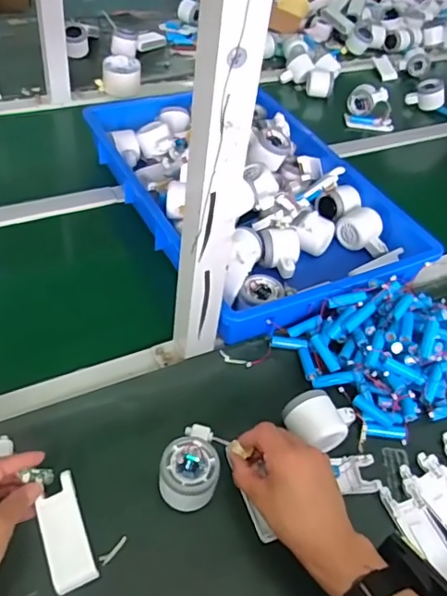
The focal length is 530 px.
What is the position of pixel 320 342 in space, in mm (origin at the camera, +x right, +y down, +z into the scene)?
(125, 57, 680)

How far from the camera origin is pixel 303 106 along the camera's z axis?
1.324 meters

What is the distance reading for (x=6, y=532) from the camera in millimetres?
462

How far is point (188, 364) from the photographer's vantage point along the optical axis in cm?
66.4

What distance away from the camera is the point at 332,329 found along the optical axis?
683 mm

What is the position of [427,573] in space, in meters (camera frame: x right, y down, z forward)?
(0.178, 0.241, 0.470)

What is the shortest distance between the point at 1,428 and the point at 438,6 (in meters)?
2.013

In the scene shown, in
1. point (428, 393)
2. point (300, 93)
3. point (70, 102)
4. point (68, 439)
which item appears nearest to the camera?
point (68, 439)

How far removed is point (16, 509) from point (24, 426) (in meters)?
0.124

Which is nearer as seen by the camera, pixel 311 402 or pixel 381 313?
pixel 311 402

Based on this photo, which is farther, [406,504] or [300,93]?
[300,93]

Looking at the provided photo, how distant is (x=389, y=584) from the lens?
0.447m

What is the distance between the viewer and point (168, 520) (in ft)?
1.749

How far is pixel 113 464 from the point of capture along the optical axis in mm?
565

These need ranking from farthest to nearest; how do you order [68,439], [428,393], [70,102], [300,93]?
[300,93], [70,102], [428,393], [68,439]

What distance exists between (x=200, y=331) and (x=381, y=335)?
224mm

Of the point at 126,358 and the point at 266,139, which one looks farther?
the point at 266,139

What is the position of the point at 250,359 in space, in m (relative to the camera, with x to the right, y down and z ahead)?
(0.036, 0.082, 0.705)

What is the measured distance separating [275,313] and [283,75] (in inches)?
35.16

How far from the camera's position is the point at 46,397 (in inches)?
24.50

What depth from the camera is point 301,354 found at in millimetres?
690

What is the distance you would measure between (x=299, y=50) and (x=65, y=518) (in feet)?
4.156

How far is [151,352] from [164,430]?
0.115m
